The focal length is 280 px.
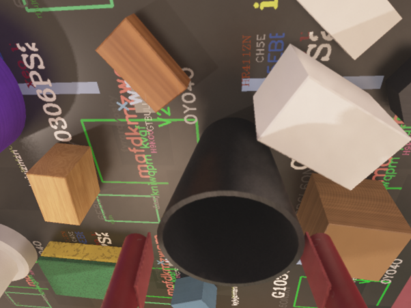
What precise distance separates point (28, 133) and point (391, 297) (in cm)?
40.8

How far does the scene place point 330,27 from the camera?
6.11 inches

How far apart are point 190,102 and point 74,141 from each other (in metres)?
0.108

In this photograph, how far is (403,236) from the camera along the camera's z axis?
0.607 feet

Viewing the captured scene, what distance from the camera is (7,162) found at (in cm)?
25.8

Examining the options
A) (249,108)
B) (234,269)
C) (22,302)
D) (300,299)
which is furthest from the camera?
(22,302)

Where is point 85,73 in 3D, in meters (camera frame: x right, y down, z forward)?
(-0.086, -0.057, 0.202)

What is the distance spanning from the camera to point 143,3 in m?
0.173

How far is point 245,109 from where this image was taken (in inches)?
8.07

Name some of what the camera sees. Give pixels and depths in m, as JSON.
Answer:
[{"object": "cup", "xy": [231, 223], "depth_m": 0.198}, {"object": "block", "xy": [323, 120], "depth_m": 0.139}, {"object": "sponge", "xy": [78, 268], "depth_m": 0.298}]

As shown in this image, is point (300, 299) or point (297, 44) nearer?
point (297, 44)

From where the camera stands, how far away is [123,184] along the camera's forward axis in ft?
0.851

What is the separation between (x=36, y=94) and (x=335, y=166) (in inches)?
8.48

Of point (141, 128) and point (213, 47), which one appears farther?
point (141, 128)

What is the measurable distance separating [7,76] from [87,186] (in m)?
0.099

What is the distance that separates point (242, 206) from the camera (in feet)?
0.680

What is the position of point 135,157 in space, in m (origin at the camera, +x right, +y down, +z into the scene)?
(-0.059, 0.003, 0.240)

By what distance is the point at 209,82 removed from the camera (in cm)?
19.6
